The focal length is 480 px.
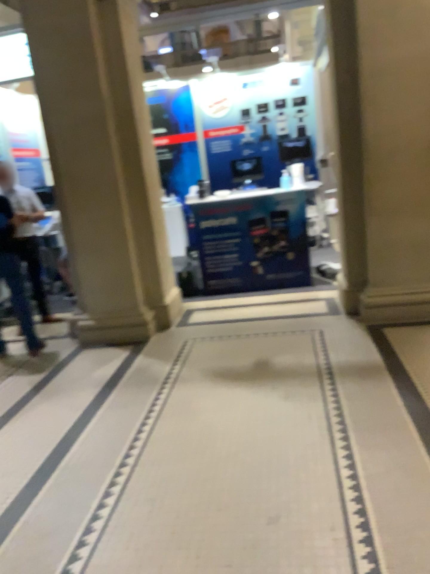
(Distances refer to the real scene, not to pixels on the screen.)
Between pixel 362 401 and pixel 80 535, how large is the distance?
66.5 inches

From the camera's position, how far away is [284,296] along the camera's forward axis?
4758mm

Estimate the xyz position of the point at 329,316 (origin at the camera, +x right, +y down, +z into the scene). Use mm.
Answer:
(1045, 321, 4395)

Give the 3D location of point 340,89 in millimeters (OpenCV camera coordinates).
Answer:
(1024, -1545, 3924)

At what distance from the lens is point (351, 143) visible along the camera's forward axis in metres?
4.07

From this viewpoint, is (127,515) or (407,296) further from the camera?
(407,296)

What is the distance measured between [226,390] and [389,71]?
274 centimetres

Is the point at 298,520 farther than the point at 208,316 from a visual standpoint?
No

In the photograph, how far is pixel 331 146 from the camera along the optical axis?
13.8 ft

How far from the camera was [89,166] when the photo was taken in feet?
13.9

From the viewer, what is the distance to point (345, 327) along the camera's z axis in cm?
411

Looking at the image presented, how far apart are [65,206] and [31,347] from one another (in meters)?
1.30

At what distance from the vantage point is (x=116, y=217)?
443cm

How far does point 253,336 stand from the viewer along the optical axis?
4164 millimetres

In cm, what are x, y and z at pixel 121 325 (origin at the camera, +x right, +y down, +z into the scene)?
(-88, 42, 457)

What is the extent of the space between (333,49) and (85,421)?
3.30 meters

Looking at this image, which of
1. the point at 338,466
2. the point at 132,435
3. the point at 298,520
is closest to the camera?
the point at 298,520

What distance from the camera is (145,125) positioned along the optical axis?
4465 millimetres

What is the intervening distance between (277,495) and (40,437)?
60.7 inches

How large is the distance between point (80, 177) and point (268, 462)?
298 centimetres

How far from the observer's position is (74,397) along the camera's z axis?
3424mm

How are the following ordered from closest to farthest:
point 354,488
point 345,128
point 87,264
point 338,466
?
point 354,488
point 338,466
point 345,128
point 87,264
